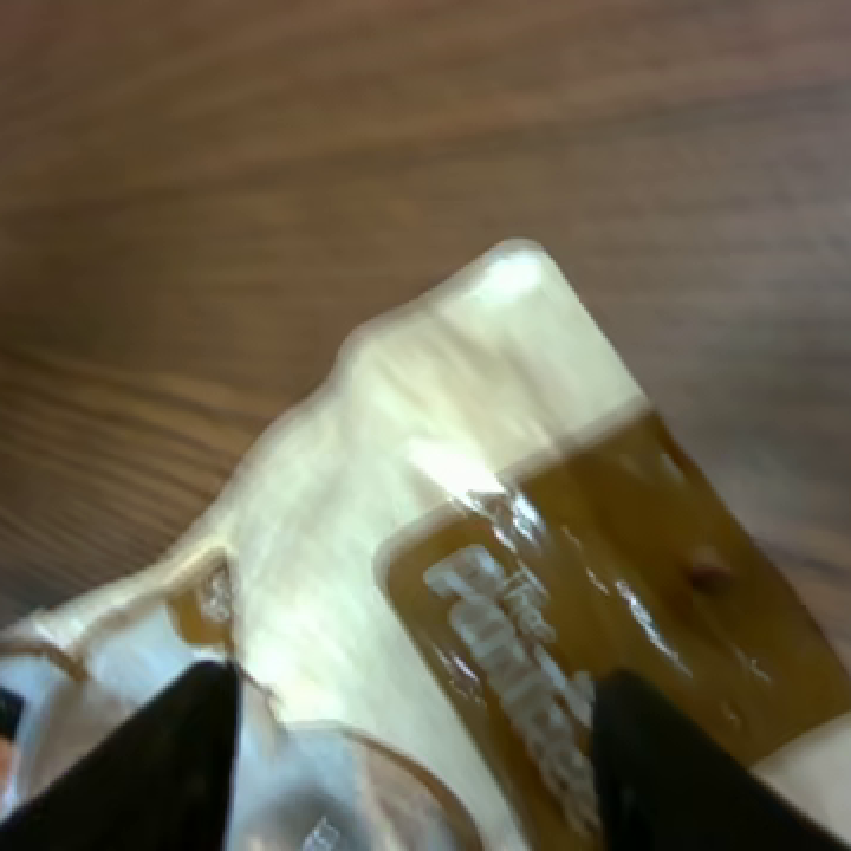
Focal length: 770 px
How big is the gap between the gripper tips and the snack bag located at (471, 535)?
7.3 cm in a straight line.
